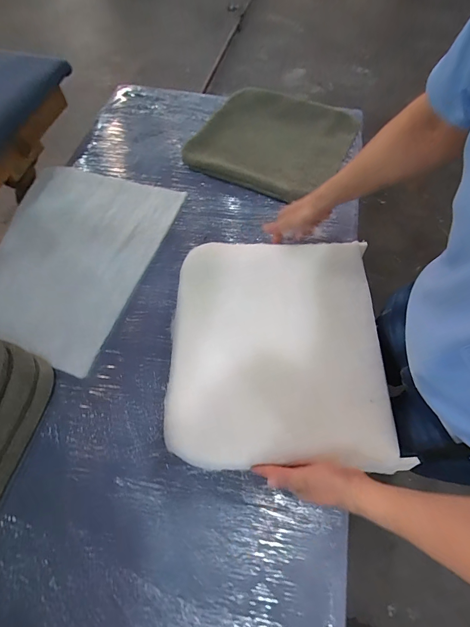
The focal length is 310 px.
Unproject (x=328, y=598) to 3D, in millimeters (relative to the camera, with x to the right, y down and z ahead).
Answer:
(146, 445, 483)

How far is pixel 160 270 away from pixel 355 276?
451 millimetres

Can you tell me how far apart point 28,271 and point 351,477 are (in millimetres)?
802

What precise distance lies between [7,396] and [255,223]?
664mm

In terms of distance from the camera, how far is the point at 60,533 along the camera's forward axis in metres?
0.52

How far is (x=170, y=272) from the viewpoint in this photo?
0.76 m

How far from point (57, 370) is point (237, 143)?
2.619 ft

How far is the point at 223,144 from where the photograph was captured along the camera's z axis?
0.94 m

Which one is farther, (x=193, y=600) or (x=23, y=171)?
(x=23, y=171)

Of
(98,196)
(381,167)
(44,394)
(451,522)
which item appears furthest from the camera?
(98,196)

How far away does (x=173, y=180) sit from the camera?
3.018ft

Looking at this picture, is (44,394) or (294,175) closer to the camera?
(44,394)

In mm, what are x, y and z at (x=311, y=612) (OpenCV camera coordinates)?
(117, 458, 473)

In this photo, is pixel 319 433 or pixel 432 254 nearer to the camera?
pixel 319 433

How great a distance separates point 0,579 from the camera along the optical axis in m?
0.49

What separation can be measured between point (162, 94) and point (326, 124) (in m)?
0.59

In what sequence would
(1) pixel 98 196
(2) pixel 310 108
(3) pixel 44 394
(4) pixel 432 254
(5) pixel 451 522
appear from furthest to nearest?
(4) pixel 432 254
(2) pixel 310 108
(1) pixel 98 196
(3) pixel 44 394
(5) pixel 451 522

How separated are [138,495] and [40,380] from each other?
0.29 meters

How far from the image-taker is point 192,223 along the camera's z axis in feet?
2.77

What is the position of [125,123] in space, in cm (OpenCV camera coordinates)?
(-37.4, -64.7, 105.5)

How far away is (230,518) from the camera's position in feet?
1.74

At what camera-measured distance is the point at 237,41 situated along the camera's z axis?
2180 millimetres

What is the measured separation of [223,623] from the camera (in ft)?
1.54
